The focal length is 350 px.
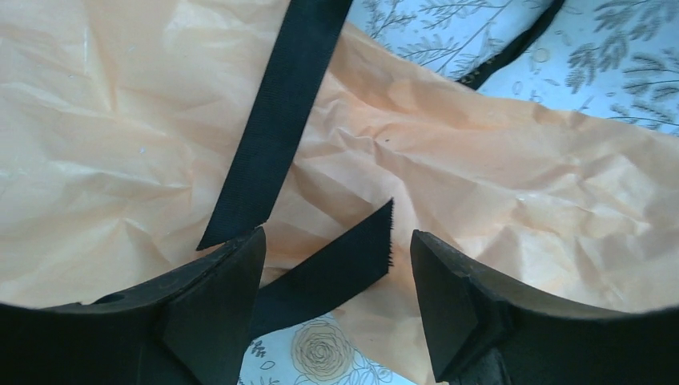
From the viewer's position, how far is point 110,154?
154mm

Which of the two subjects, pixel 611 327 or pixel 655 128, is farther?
pixel 655 128

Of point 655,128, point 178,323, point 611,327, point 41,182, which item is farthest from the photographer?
point 655,128

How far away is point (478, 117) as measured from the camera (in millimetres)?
149

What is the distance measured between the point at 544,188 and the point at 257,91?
131mm

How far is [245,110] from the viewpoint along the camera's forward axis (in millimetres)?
157

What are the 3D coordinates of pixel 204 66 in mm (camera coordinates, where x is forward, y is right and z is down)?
(153, -61, -58)

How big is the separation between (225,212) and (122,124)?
63 mm

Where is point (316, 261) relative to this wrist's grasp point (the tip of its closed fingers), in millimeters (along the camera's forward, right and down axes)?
(13, -9, 12)

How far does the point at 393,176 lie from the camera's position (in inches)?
6.52

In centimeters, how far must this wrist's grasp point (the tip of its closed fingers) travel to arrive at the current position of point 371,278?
2.5

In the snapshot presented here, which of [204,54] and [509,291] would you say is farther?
[204,54]

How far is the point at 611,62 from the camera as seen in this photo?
0.212 metres

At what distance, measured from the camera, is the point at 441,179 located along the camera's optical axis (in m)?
0.156

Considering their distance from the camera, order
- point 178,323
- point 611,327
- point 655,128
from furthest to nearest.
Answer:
point 655,128 > point 178,323 > point 611,327

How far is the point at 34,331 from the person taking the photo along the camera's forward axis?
4.3cm

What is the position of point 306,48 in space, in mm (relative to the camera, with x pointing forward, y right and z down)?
(154, -16, -66)

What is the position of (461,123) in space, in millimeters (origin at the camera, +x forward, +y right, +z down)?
(153, 54, -32)

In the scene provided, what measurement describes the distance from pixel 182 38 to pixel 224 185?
0.222 feet

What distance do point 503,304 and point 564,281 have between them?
10.4 cm

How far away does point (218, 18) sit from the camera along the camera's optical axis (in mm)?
151

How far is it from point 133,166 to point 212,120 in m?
0.041

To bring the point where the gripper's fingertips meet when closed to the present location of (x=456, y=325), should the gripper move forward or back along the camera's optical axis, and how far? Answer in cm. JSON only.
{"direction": "back", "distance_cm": 5.9}

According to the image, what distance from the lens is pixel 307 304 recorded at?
0.164 m

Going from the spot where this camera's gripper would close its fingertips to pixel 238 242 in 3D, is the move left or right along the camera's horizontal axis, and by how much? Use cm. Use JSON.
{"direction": "left", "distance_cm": 3.5}

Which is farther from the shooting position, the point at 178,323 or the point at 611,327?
the point at 178,323

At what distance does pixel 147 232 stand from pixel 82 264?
3.1 centimetres
